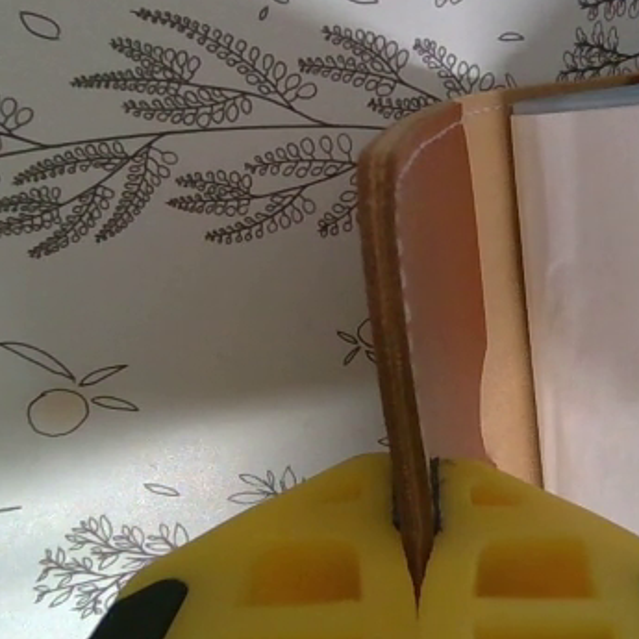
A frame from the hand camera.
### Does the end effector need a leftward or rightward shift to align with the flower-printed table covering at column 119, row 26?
left

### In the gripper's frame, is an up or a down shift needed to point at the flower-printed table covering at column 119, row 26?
up

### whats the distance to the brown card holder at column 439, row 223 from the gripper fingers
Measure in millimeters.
43 mm

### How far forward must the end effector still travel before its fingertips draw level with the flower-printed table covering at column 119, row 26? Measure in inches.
1.5 in

